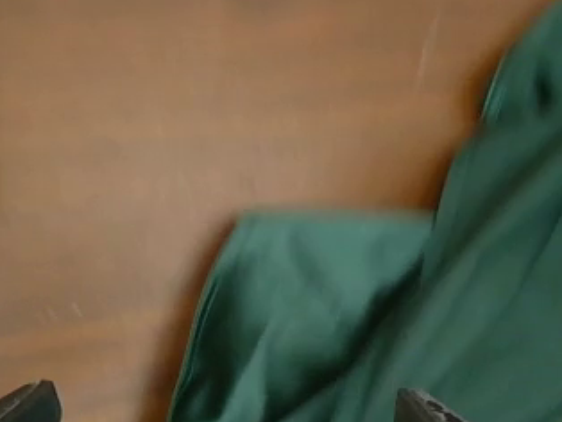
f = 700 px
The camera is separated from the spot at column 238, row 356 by 326 mm.
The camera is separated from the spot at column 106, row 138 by 319 mm.
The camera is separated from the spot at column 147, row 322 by 313 mm.
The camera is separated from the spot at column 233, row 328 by 327 mm.
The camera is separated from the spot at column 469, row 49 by 400 mm.
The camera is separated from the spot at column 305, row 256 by 346 mm.
